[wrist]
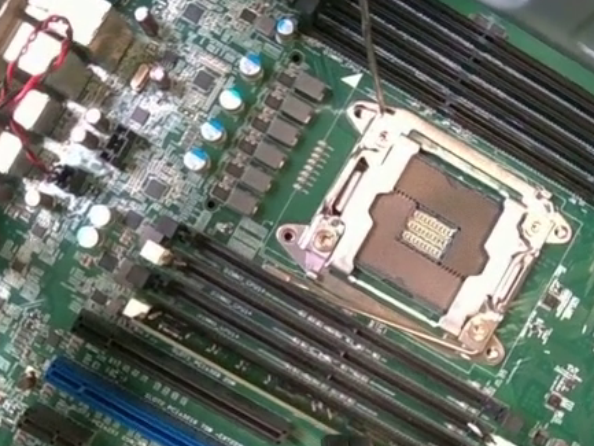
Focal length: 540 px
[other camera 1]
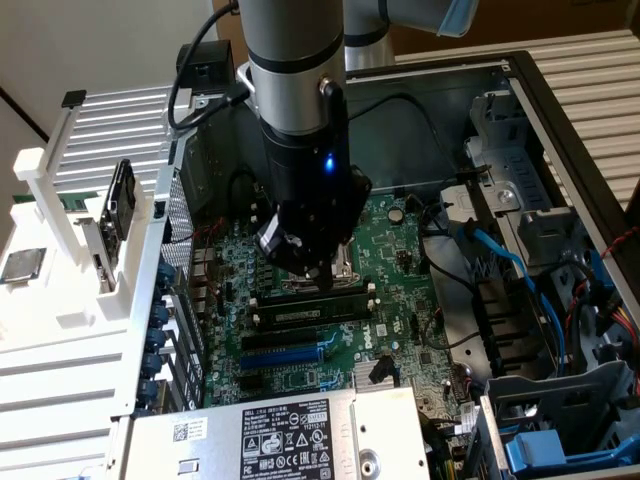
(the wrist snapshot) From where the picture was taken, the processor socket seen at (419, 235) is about 21.5 centimeters away.
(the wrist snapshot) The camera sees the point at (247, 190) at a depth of 21.3 centimeters.
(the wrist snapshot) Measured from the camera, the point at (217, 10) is 21.7 centimeters away.
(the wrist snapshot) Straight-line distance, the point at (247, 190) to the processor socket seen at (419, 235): 7.0 centimeters.
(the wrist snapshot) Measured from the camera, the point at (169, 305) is 20.8 centimeters away.
